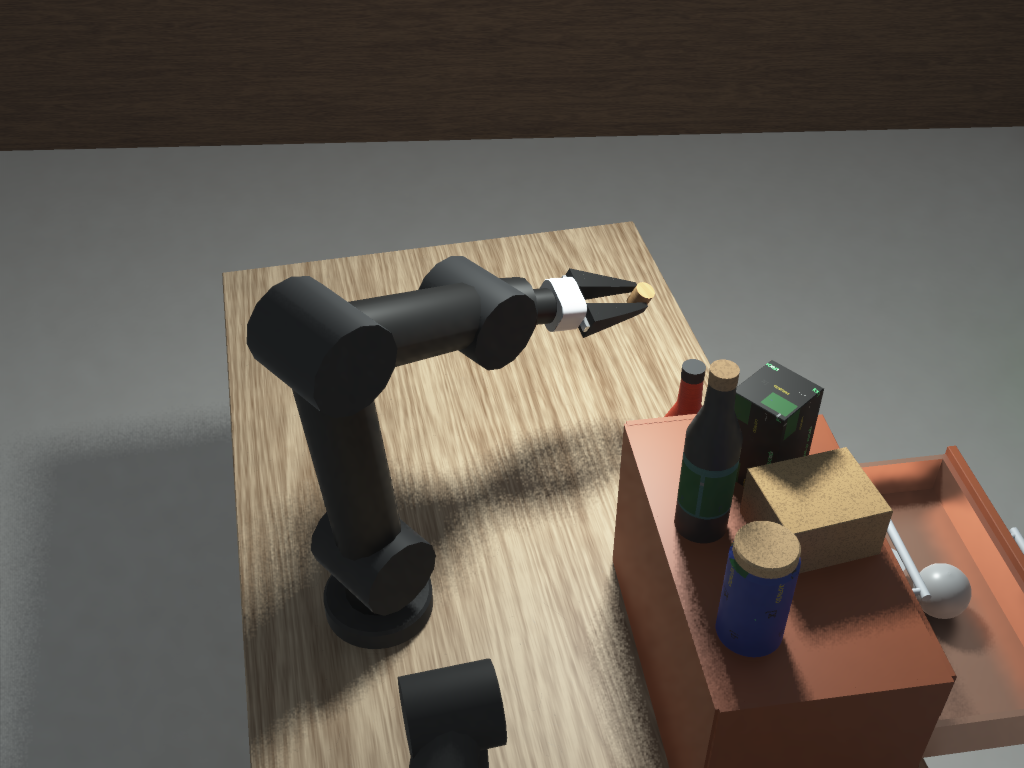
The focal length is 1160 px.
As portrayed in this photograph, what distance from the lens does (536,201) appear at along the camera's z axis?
3.80 metres

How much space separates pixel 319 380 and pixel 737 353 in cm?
220.2

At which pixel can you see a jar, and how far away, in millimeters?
(758, 588), 1111 millimeters

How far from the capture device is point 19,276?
348.6cm

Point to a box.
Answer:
(820,506)

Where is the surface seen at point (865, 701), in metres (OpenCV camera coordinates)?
(0.354, 0.318, 1.165)

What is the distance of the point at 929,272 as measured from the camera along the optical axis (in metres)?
3.50

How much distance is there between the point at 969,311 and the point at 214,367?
2142 millimetres

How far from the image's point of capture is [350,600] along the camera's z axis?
1.51 meters

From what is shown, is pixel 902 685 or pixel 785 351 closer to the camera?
pixel 902 685

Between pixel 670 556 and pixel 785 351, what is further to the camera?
pixel 785 351

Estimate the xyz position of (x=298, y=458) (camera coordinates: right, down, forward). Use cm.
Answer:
(-32.5, 11.3, 177.1)

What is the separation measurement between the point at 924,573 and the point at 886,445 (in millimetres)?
1593

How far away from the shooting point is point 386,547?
1424 millimetres

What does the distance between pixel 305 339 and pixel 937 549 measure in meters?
0.87

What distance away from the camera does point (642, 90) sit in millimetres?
4004

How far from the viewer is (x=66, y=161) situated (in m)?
3.99

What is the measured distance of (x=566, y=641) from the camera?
1517mm

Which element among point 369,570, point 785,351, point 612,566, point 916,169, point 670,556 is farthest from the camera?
point 916,169
